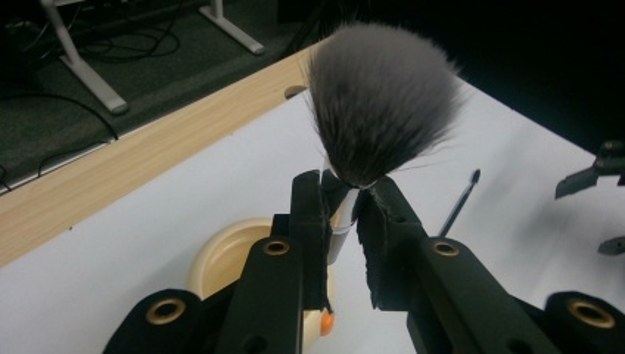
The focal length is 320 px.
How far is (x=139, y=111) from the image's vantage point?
4.340 feet

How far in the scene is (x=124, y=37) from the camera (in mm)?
1578

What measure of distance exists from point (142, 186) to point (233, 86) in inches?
8.95

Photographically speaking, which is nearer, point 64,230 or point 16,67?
point 64,230

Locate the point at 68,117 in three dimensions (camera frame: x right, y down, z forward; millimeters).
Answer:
(-962, -236, 1250)

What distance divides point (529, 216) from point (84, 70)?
1.659 meters

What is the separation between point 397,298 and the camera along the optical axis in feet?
0.265

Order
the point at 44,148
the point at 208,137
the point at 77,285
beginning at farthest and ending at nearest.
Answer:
the point at 44,148 > the point at 208,137 > the point at 77,285

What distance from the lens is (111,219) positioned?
0.325m

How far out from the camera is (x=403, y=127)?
66 millimetres

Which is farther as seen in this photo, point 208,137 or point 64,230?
point 208,137

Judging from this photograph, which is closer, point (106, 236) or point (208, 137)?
point (106, 236)

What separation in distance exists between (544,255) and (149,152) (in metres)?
0.506

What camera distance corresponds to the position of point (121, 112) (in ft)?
4.269

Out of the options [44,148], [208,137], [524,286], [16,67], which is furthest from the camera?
[16,67]

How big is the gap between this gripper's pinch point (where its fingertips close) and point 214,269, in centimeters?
16.7

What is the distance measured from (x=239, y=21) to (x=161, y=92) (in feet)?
2.317

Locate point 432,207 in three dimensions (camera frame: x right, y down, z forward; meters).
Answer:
(0.150, 0.038, 0.400)

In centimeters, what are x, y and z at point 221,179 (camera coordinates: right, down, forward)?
(-10.7, 0.2, 37.6)

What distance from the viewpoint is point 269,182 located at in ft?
1.260

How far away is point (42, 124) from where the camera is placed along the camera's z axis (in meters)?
1.214

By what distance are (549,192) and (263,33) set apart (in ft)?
5.530

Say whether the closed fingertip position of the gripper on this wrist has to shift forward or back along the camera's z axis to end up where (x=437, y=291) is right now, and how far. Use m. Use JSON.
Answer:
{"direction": "back", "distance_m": 0.053}

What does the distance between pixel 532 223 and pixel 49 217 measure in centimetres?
56.9

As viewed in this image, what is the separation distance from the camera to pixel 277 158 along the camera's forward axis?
40.7cm

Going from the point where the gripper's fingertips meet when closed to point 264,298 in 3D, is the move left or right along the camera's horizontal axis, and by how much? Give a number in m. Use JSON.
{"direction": "left", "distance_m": 0.018}

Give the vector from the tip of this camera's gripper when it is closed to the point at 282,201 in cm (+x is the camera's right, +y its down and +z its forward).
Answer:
(-4.5, 2.0, 25.7)
